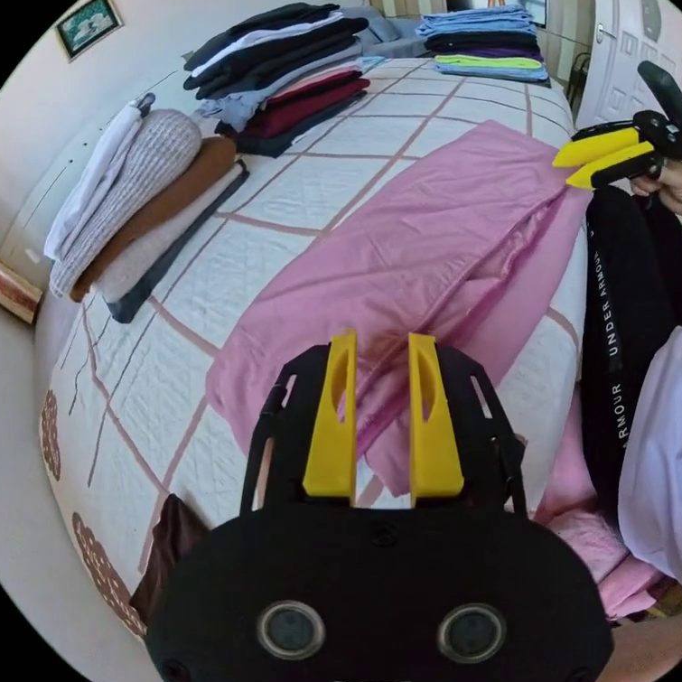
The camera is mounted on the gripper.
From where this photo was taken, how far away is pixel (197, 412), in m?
0.290 metres
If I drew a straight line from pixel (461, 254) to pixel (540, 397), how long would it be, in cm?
17.2 centimetres
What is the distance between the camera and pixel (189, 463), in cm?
26.7 centimetres
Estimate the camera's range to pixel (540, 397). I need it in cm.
19.1 centimetres
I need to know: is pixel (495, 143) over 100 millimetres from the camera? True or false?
true
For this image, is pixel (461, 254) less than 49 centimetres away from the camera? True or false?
true
